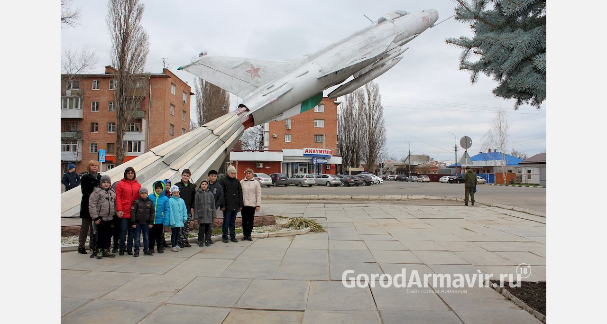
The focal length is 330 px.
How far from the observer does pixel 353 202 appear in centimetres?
1645

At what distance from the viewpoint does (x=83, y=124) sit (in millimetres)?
36562

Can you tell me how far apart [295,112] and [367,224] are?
177 inches

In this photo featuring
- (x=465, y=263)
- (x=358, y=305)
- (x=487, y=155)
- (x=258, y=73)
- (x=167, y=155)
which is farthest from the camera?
(x=487, y=155)

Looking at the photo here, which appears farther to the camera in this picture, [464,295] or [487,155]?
[487,155]

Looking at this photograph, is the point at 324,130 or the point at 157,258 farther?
the point at 324,130

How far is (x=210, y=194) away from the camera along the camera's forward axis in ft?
22.6

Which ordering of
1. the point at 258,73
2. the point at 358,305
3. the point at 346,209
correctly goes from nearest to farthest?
the point at 358,305 < the point at 258,73 < the point at 346,209

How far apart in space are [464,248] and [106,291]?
612 cm

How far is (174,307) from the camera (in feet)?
11.8

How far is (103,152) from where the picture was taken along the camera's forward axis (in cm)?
1552

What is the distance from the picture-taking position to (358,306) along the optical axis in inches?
144

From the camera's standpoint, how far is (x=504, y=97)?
361 cm

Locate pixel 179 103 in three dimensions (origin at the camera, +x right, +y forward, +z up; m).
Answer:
(-14.76, 39.31, 7.02)

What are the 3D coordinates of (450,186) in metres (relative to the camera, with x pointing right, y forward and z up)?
(16.71, 37.47, -2.75)

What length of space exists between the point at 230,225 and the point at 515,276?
5186mm

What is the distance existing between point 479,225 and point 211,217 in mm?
7522

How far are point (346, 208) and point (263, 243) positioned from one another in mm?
7097

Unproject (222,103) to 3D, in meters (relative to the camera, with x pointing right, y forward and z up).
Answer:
(-7.99, 32.34, 5.78)

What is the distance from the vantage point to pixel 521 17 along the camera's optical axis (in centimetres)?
304

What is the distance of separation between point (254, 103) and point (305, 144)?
34502mm

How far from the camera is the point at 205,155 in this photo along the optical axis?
29.4 feet

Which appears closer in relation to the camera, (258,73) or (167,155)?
(167,155)
